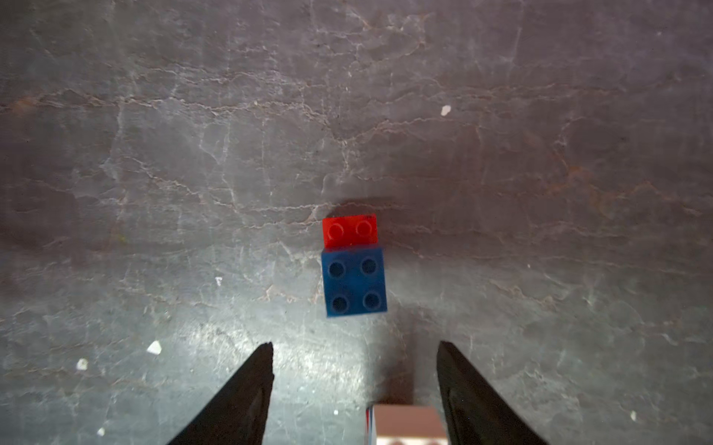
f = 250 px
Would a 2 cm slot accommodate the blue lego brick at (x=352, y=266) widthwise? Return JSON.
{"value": false}
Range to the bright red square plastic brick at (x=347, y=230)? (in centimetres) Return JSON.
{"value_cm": 14.5}
